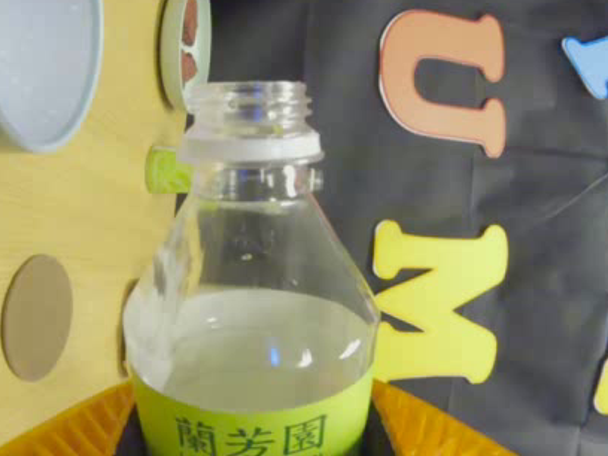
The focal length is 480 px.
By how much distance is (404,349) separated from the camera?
869 millimetres

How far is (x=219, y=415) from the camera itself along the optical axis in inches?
3.60

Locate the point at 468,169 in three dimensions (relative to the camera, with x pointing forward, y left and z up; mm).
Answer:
(892, -323, 126)

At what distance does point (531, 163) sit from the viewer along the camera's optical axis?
918 mm

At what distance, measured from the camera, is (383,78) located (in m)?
0.85

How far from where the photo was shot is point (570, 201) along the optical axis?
0.93 metres

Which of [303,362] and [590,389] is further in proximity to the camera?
[590,389]

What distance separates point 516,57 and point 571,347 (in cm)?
73.0

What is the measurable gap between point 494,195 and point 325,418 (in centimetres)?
90.0

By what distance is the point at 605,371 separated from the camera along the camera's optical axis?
2.899 ft

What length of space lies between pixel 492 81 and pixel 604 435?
98.7 cm

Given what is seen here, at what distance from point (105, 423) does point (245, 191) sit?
3.03 inches

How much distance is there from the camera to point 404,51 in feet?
2.82

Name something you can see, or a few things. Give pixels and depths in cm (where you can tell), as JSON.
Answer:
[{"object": "coaster", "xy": [38, 318]}, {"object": "bottle", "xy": [252, 346], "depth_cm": 9.5}]

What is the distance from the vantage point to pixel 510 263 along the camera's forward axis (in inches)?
35.88

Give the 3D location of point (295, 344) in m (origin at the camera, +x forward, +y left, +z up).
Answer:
(0.097, 0.001, -0.028)

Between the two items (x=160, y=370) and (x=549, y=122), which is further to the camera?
(x=549, y=122)

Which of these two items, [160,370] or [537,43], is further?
[537,43]
